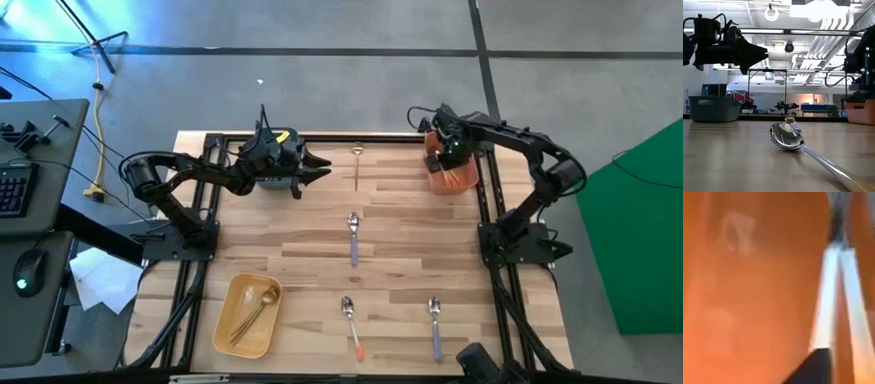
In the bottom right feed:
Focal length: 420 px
how far is pixel [739, 205] from pixel [778, 331] in real life
(Unit: centimeters) A rough figure will do. Digits only.
5
Depth reading at pixel [778, 331]? (Unit: centimeters) A rough figure will do. Digits only.
15
Estimate the distance between the camera and pixel [705, 209]. (Unit: centimeters) A rough figure will do. Digits only.
14
How far away from the viewer does pixel [700, 254] sit? (Unit: centimeters) A rough figure will do. Digits only.
14
How much is the distance from pixel [700, 254] to pixel [753, 234]? (Unit: centimeters) A rough figure will do. Digits only.
2
What's the distance from my viewpoint to pixel [710, 285]? (Unit: centimeters) A rough figure will do. Digits only.
15
How far off is pixel [727, 282] from whoever took this picture? (Unit: centimeters) A rough figure will do. Digits only.
15
